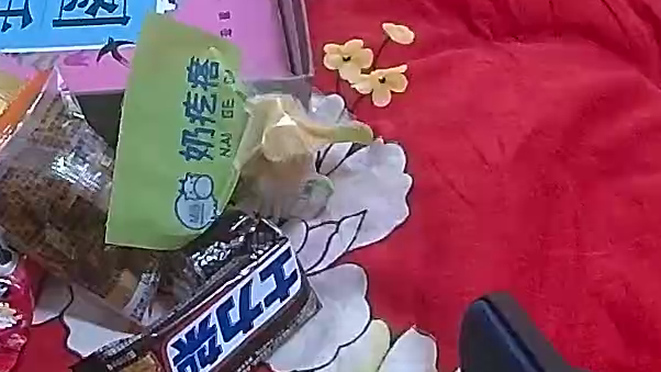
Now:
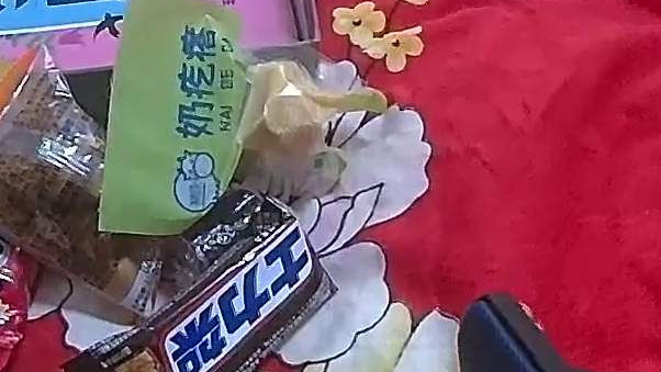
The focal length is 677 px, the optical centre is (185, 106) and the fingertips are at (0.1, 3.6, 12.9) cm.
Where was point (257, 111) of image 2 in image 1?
[255, 139]
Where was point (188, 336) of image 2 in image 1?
[187, 343]
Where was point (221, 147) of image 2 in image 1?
[220, 171]
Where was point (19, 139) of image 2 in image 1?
[33, 155]
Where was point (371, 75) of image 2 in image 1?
[358, 109]
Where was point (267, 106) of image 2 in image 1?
[264, 135]
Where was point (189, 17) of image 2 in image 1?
[194, 47]
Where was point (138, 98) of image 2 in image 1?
[146, 121]
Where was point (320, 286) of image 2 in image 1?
[307, 303]
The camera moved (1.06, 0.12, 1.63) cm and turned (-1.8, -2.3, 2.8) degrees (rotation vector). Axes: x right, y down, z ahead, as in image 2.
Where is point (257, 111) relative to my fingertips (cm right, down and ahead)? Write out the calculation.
In image 1: (255, 139)
Lens distortion: small
With the camera's turn undone = (255, 139) rotated by (1.8, 2.3, -2.8) degrees = (284, 114)
Disparity in x = 284 - 257 = 27 px
Pixels from centre = 284 - 185 = 99 px
Depth = (focal length * move right - pixels from centre * move ahead) / disparity = (677 * 1.06 - 99 * 1.63) / 27 = (717.62 - 161.37) / 27 = 556.25 / 27 = 20.6 cm
Right of the camera = (x - centre x) * depth / focal length = (257 - 185) * 20.6 / 677 = 2.2 cm
Down from the camera = (y - centre y) * depth / focal length = (111 - 106) * 20.6 / 677 = 0.2 cm
From the fingertips = (right, down, depth) - fingertips = (2.2, 0.2, 20.6) - (0.1, 3.6, 12.9) = (2.1, -3.4, 7.7) cm
Would the fingertips close on that exact spot? no
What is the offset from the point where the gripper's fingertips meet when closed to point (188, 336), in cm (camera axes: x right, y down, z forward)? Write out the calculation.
In image 1: (187, 343)
Lens distortion: small
With the camera's turn undone = (187, 343) rotated by (1.8, 2.3, -2.8) degrees = (225, 319)
Disparity in x = 225 - 188 = 37 px
Pixels from centre = 225 - 185 = 40 px
Depth = (focal length * move right - pixels from centre * move ahead) / disparity = (677 * 1.06 - 40 * 1.63) / 37 = (717.62 - 65.2) / 37 = 652.42 / 37 = 17.6 cm
Right of the camera ~ 0.1 cm
Down from the camera ~ 6.2 cm
From the fingertips = (right, down, depth) - fingertips = (0.1, 6.2, 17.6) - (0.1, 3.6, 12.9) = (0.0, 2.6, 4.7) cm
Would the fingertips close on that exact spot? no
